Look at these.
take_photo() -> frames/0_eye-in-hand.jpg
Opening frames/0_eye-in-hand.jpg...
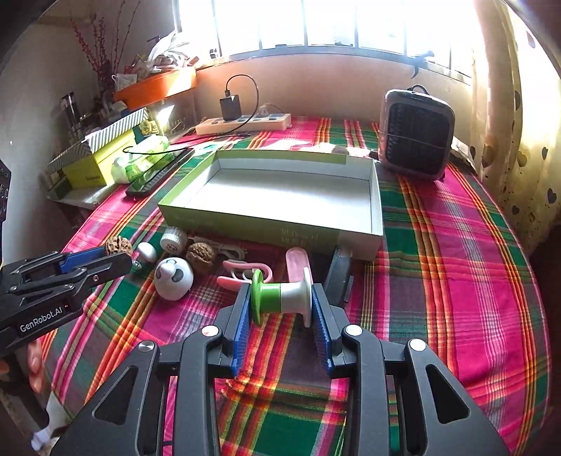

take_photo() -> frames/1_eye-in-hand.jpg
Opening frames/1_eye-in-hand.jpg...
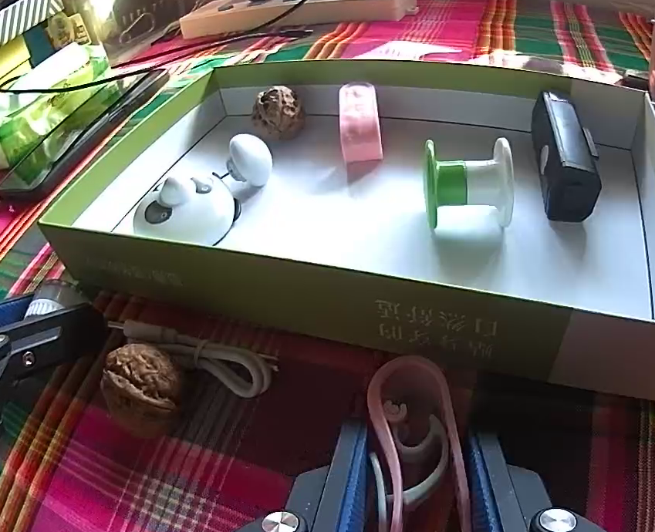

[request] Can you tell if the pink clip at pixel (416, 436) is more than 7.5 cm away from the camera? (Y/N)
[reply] Y.
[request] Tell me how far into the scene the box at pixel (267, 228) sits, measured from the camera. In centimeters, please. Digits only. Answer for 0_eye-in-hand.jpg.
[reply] 19.5
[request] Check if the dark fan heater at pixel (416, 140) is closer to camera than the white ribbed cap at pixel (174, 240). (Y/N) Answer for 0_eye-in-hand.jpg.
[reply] N.
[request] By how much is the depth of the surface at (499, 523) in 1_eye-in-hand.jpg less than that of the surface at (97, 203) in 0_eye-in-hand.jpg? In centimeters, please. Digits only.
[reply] 27.1
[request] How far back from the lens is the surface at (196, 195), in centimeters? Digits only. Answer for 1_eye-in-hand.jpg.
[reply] 19.1
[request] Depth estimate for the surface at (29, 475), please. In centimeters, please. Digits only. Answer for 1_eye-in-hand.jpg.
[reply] 13.7
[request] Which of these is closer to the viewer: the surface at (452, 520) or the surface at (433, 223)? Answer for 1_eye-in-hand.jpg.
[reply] surface at (452, 520)
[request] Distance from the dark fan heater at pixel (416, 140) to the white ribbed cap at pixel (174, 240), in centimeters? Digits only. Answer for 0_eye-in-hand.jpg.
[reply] 33.2
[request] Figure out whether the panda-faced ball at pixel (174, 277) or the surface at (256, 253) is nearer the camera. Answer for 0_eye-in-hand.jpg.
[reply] panda-faced ball at pixel (174, 277)
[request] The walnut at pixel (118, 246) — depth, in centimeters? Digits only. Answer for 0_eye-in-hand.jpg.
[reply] 14.3
